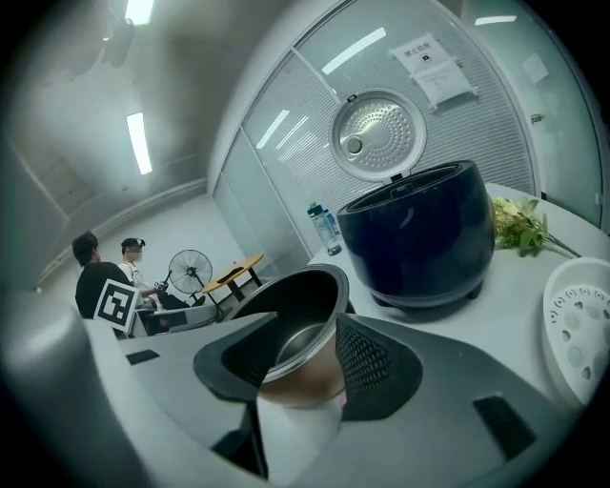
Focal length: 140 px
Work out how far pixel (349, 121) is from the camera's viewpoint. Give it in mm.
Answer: Around 329 millimeters.
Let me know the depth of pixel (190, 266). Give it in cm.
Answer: It's 207 centimeters away.
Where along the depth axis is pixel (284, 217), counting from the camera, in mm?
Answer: It's about 1757 millimeters away.
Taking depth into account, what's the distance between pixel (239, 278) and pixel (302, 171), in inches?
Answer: They're about 110 inches apart.
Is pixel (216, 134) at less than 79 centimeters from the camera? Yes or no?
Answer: no
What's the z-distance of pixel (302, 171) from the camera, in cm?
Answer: The depth is 128 centimeters.
